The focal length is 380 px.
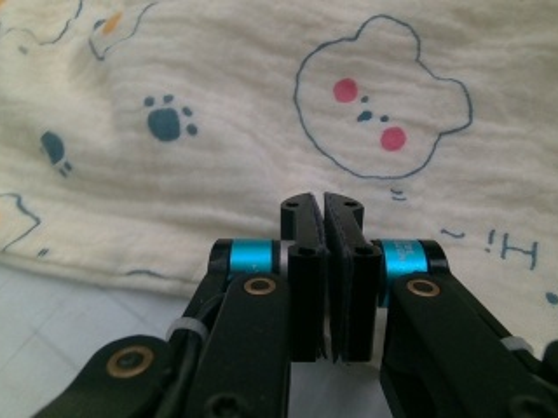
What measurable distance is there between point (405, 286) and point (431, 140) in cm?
7.5

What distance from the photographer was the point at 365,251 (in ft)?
0.24

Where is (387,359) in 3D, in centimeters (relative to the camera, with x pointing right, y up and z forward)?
(2.1, -3.0, 7.4)

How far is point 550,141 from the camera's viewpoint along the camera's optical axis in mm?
129

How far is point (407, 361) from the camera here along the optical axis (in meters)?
0.07

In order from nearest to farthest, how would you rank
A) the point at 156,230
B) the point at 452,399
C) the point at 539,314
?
the point at 452,399 → the point at 539,314 → the point at 156,230

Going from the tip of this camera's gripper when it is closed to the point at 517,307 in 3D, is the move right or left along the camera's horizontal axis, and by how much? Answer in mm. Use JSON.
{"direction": "right", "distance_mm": 55}

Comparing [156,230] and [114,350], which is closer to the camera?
[114,350]

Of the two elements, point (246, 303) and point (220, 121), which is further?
point (220, 121)

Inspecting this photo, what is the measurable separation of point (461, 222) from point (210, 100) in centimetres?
9.1

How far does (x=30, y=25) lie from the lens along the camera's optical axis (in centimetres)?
18.1

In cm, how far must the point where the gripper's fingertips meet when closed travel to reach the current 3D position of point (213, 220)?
3.1

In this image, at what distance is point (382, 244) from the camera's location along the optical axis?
8.2cm

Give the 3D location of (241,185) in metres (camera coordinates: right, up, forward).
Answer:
(-0.010, 0.006, 0.102)

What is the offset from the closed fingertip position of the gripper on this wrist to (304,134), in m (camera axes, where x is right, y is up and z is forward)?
(-0.002, 0.031, 0.005)

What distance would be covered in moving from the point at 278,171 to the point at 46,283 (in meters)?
0.08

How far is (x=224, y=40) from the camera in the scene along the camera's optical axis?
133mm

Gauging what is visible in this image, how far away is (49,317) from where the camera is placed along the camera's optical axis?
111mm

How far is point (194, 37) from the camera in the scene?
0.13m

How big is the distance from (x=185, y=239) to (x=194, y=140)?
0.03 meters

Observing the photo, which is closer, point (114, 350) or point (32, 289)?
point (114, 350)

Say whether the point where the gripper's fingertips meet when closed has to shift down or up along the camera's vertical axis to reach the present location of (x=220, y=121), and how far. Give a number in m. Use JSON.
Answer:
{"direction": "up", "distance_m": 0.037}

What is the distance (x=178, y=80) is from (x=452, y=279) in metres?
0.10

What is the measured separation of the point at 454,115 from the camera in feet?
0.43

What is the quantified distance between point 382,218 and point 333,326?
34 millimetres

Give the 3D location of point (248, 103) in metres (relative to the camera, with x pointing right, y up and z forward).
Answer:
(-0.011, 0.037, 0.132)

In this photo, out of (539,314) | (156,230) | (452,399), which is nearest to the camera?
(452,399)
